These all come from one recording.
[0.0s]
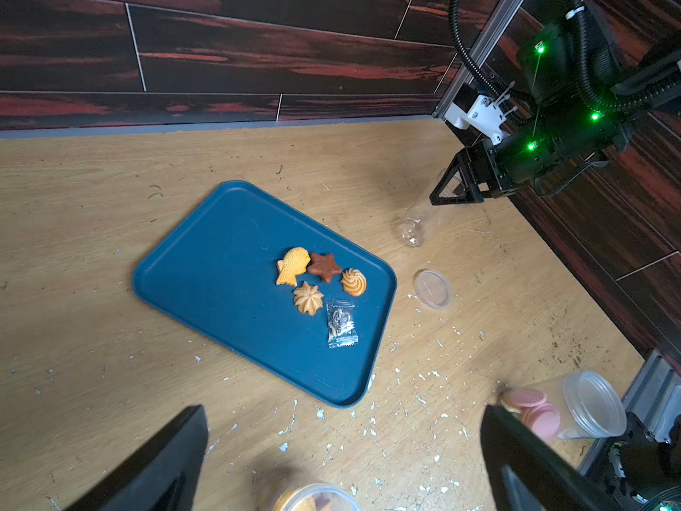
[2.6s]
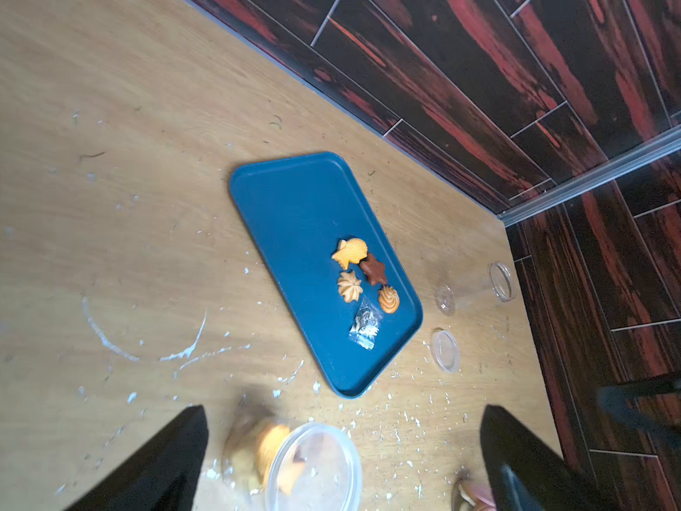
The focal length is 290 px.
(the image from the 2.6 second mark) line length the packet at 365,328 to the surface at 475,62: 48 cm.
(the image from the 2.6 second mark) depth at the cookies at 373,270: 44 cm.
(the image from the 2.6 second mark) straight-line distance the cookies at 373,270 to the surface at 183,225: 26 cm.
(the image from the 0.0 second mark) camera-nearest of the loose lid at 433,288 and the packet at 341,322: The packet.
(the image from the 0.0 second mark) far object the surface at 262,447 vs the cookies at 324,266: The cookies at 324,266.
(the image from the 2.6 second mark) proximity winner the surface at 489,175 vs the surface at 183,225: The surface at 183,225.
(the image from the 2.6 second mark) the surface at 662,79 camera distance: 55 cm.
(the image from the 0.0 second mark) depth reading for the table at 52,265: 32 cm.
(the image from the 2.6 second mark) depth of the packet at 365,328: 39 cm.
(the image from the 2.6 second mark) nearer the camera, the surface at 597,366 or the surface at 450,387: The surface at 450,387.
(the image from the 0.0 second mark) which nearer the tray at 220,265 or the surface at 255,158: The tray at 220,265.
